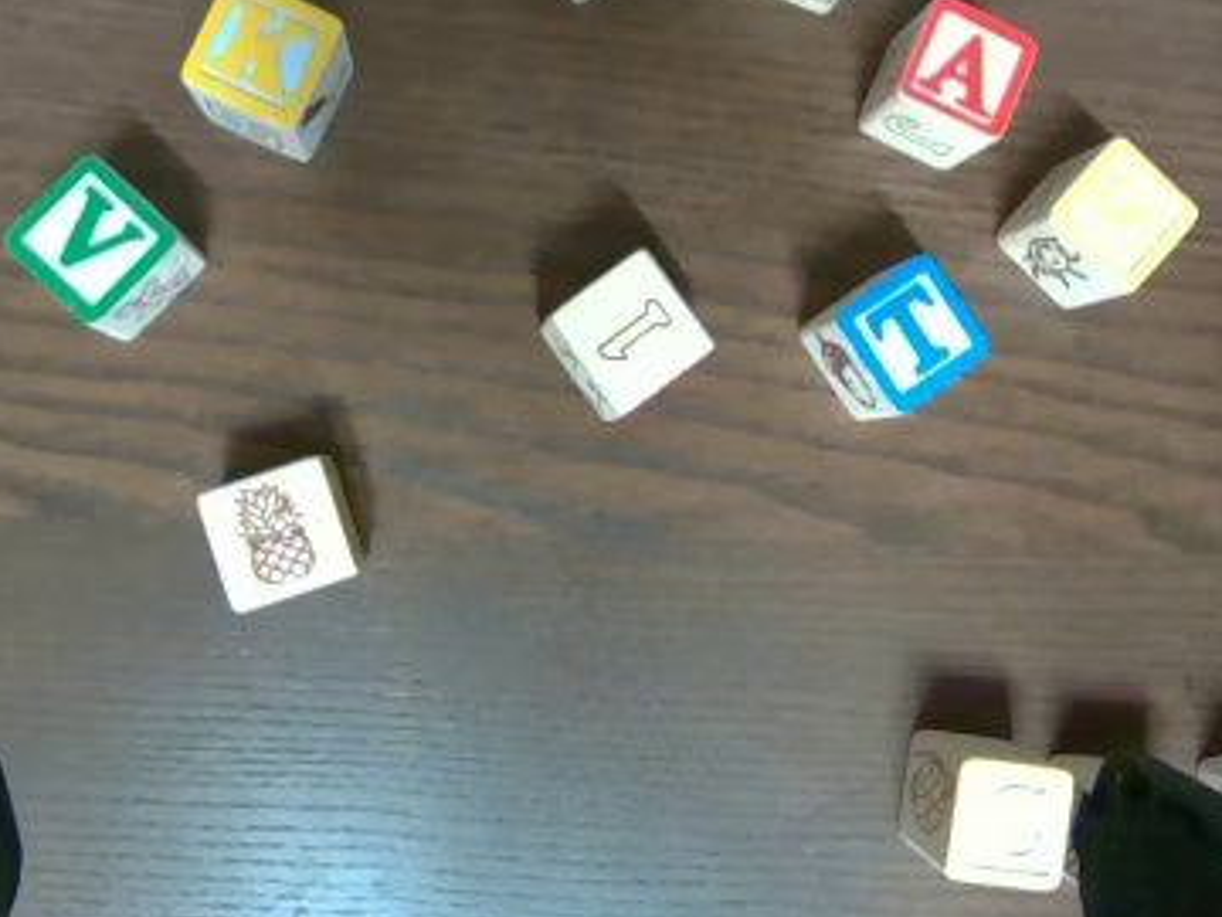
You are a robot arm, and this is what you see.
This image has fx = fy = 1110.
Would the white picture cube at (622, 331) have a bigger row number than the red-faced cube at (941, 106) in an image array where row 0 is the top?
Answer:
yes
Does the red-faced cube at (941, 106) sit sideways between the white picture cube at (622, 331) and the image's right edge?
Answer:
yes
If the white picture cube at (622, 331) were slid straight toward the red-faced cube at (941, 106), would it move right or left across the image?
Answer:
right
